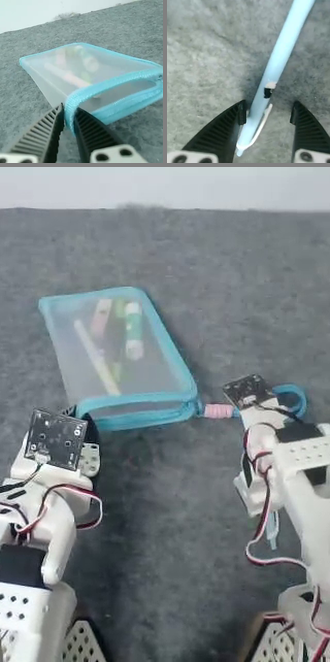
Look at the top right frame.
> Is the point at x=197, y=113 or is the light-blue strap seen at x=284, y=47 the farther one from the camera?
the point at x=197, y=113
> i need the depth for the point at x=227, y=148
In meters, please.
about 0.086 meters
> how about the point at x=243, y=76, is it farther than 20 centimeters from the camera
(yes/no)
no
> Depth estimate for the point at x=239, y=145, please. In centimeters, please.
about 13.6 centimeters
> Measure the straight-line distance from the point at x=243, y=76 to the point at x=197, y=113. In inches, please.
about 2.0 inches
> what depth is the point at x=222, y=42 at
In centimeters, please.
about 10.3 centimeters
